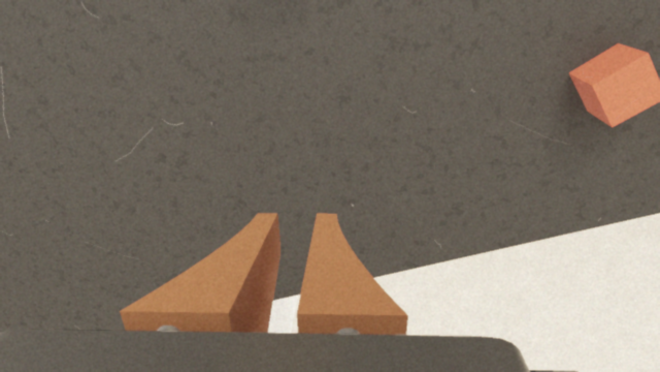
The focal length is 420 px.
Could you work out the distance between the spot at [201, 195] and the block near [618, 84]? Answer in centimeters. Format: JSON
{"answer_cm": 16.4}
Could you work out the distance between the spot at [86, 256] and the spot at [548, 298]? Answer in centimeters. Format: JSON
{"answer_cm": 138.9}
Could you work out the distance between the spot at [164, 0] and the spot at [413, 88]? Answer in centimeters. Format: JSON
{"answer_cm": 9.6}
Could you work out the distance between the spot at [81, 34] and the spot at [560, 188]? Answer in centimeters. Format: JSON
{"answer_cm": 19.9}
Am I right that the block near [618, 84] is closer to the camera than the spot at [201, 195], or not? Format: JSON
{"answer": true}
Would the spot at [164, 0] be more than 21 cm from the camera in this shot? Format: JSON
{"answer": false}
